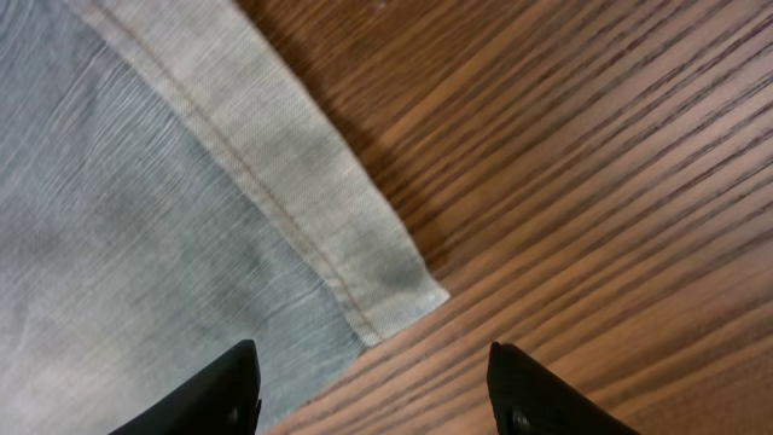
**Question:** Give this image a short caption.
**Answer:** Grey cloth on a wooden surface

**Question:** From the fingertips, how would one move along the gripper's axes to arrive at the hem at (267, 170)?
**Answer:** Left: 3.7 cm, up: 3.2 cm, forward: 4.7 cm

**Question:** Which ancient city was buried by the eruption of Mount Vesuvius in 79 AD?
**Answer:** Pompeii was buried by that eruption, along with nearby towns such as Herculaneum.

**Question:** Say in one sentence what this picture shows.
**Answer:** A piece of grey fabric with a stitched edge lies on a brown wooden surface with dark grain lines, and the dark tips of my gripper show at the bottom.

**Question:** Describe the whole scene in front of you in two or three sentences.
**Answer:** A grey cloth covers the left side of the view, with a paler stitched band running diagonally along its edge to a corner near the middle. The rest of the surface is brown wood with dark, streaky grain. Two dark gripper fingers poke in from the bottom edge.

